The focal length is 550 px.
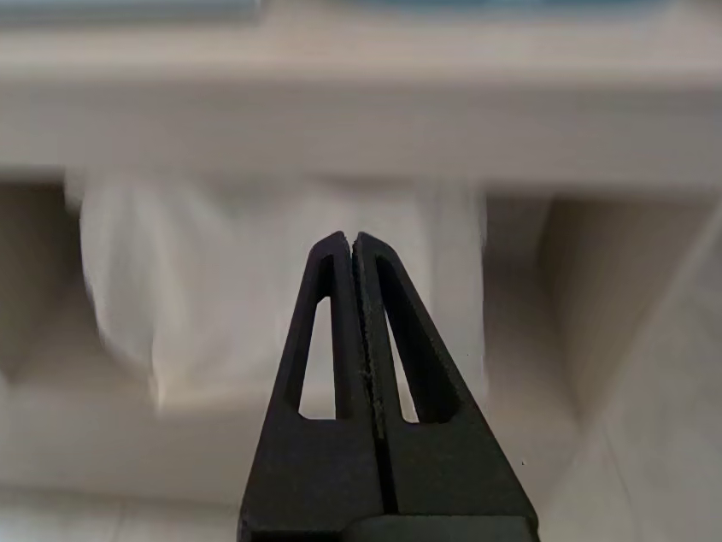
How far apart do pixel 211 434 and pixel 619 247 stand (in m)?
0.616

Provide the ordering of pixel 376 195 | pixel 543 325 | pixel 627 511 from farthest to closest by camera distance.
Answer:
pixel 627 511, pixel 543 325, pixel 376 195

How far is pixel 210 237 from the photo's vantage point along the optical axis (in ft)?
2.197

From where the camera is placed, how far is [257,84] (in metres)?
0.429

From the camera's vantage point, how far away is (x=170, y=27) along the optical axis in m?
0.459

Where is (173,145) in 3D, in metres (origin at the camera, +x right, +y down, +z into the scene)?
(-0.162, -0.109, 0.472)

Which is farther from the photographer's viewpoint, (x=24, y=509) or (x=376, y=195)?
(x=24, y=509)

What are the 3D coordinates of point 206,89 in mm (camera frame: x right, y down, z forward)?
(-122, -143, 432)

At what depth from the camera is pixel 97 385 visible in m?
0.776

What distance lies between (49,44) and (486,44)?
350 millimetres

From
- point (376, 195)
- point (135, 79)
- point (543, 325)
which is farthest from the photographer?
point (543, 325)

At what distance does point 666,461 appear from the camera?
1.213m

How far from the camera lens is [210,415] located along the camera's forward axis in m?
0.788

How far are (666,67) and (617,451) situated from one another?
1003mm

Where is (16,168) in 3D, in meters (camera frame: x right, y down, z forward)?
(-0.321, -0.096, 0.493)

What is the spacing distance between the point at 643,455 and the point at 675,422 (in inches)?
4.82

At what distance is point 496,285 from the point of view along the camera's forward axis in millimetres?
938

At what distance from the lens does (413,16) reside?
19.12 inches

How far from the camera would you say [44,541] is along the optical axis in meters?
0.985

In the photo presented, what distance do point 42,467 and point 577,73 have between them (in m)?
1.026

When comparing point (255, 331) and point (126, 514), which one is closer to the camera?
point (255, 331)

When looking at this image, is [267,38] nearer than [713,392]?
Yes

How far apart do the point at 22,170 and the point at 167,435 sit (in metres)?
0.490
